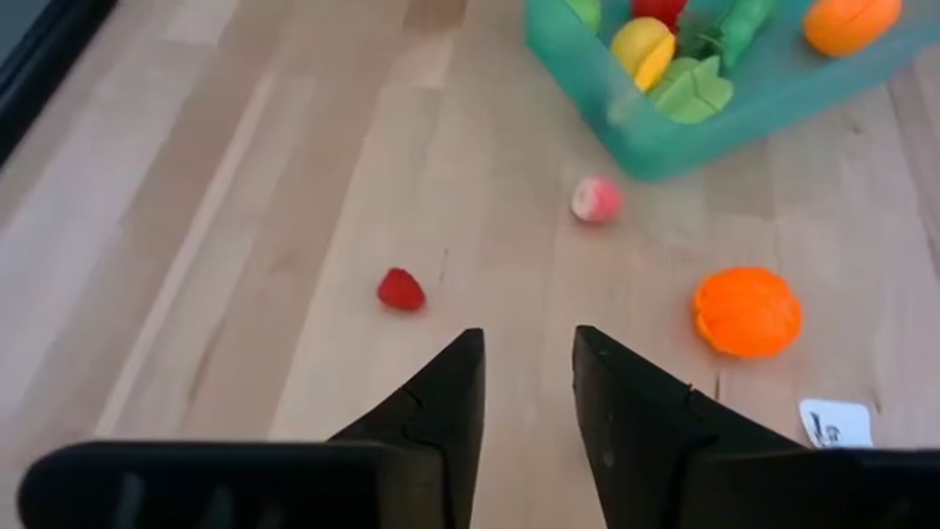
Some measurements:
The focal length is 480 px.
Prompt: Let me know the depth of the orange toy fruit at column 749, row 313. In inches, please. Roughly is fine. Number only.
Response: 10

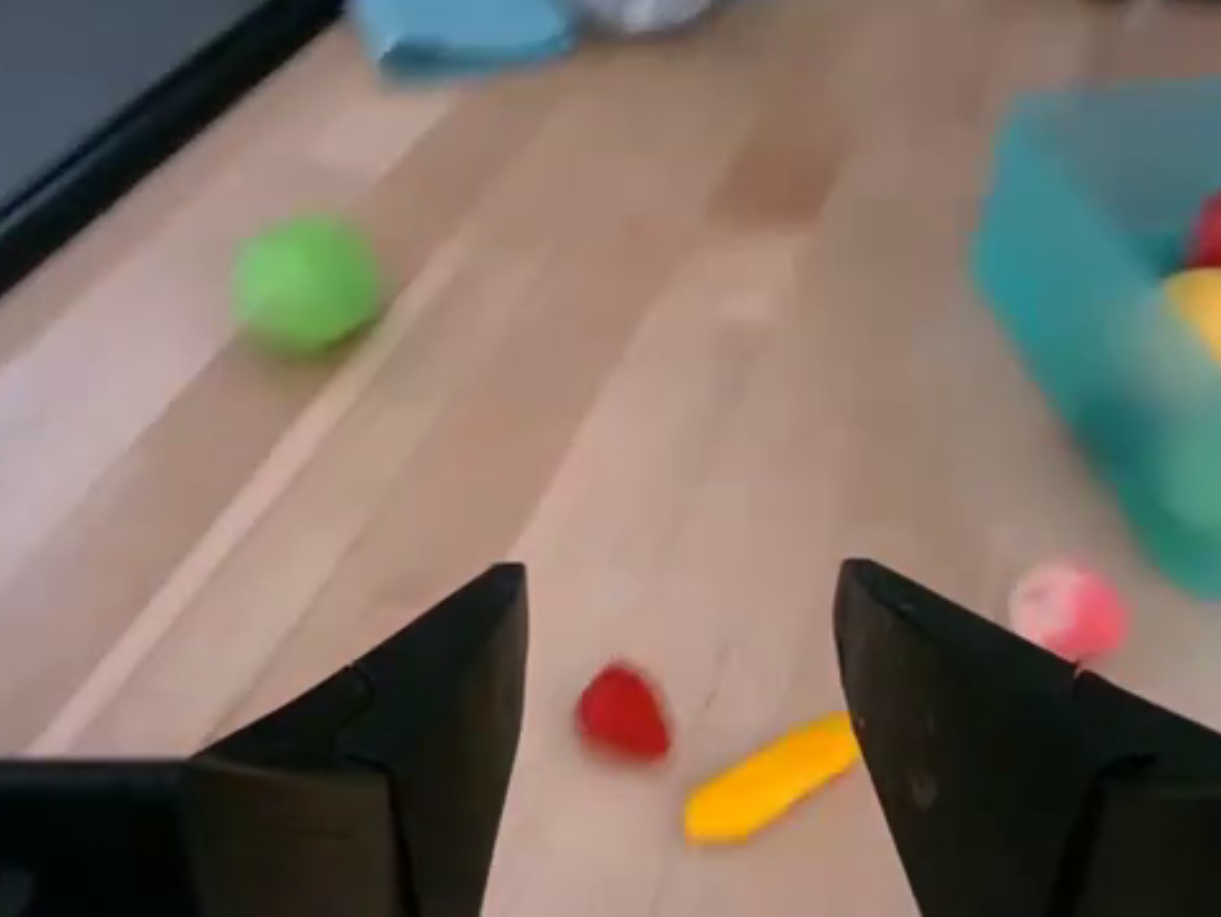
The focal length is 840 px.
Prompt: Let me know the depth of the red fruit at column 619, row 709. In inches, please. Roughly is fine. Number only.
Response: 9

